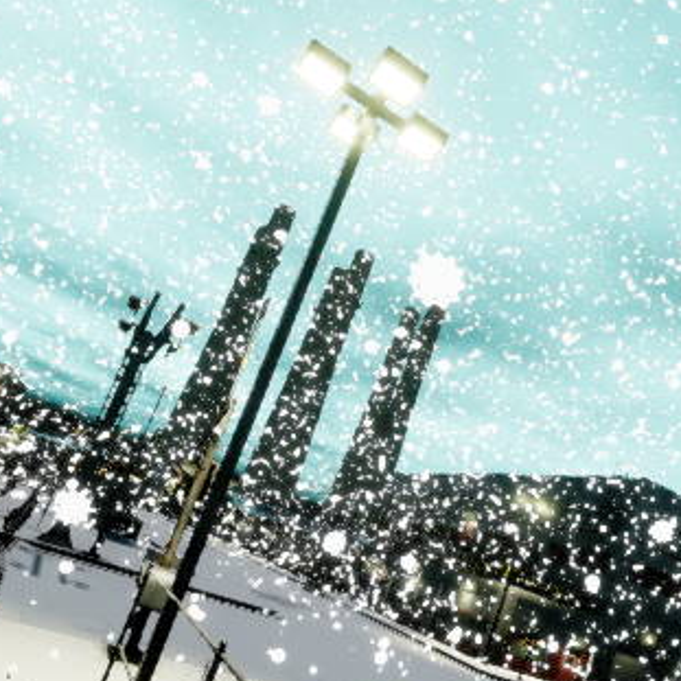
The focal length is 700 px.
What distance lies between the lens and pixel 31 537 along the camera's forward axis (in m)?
28.4

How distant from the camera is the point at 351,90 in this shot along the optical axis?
1179 cm

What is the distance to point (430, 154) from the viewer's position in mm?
12276

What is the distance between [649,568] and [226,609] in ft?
101

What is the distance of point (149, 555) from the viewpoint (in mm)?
13312

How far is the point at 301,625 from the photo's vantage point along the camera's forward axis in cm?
2992

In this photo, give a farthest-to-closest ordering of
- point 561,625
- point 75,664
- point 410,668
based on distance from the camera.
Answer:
point 561,625
point 410,668
point 75,664

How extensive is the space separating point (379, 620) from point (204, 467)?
3648 cm

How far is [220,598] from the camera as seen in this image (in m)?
28.9

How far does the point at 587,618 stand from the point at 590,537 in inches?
272

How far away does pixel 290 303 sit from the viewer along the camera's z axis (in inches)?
427

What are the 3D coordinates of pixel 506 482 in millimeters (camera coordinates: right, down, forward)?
(14855, 12669, 59416)

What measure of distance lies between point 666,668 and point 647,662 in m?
1.70

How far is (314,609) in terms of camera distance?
40.3 m

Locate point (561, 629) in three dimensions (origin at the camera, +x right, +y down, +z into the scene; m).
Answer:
(13.99, 18.29, 40.42)

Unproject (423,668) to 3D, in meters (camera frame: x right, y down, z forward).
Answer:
(3.54, 14.10, 27.96)

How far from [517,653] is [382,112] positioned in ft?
121

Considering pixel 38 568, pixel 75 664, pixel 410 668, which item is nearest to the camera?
pixel 75 664

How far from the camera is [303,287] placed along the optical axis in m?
10.9

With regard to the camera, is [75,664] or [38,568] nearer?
[75,664]

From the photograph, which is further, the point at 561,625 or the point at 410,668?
the point at 561,625

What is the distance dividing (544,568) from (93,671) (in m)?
44.6
